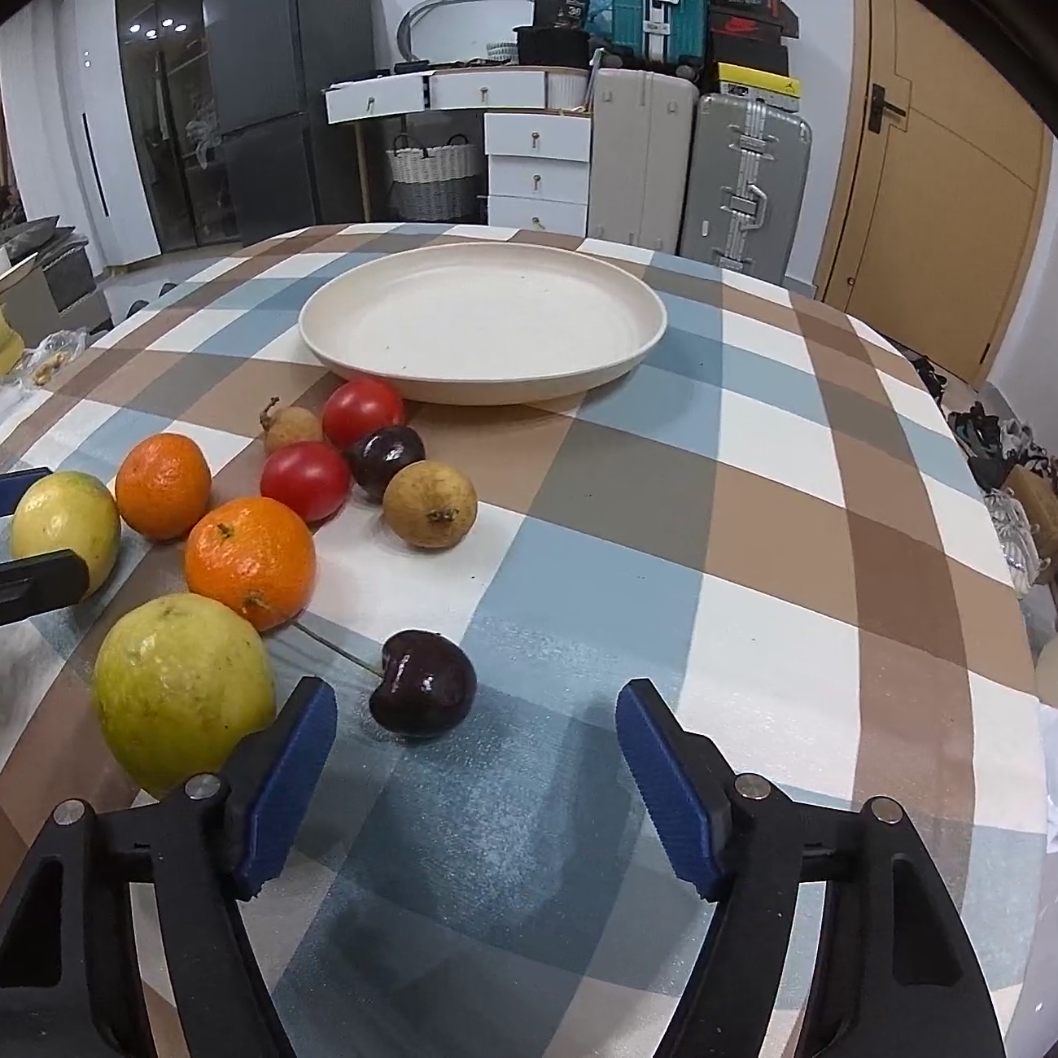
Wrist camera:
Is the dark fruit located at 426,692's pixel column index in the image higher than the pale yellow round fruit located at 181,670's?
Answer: yes
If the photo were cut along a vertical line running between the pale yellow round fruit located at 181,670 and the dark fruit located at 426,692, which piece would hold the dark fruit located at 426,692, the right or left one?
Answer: right
